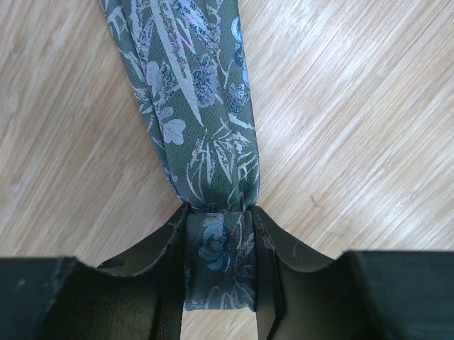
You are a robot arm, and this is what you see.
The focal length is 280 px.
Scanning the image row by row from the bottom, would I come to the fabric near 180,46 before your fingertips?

no

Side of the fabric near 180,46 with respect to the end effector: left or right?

left

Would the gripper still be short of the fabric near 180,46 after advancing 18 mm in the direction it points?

yes

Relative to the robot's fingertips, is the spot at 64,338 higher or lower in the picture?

lower

